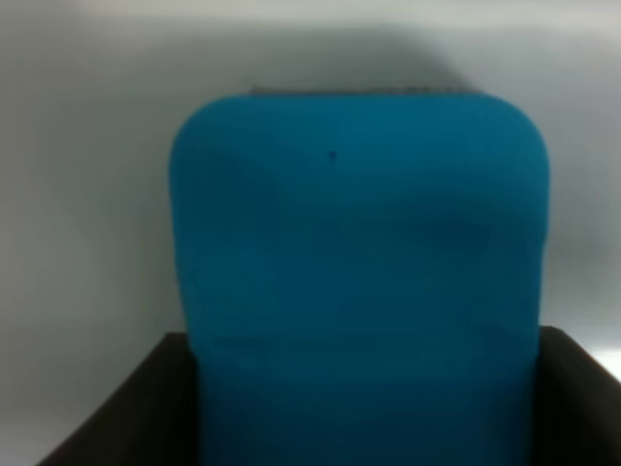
Operator: I want the one farther from the camera, the spot at pixel (256, 146) or the spot at pixel (19, 193).
Robot: The spot at pixel (19, 193).
Operator: Range to the eraser seen at (357, 304) in cm?
Robot: 11.7 centimeters.
Operator: Can you tell how far the spot at pixel (304, 359) is from the camera in cm?
Robot: 11.9 centimeters.
Operator: What's the distance to the spot at pixel (447, 242) from the camera position in cm?
Robot: 11.5 centimeters.
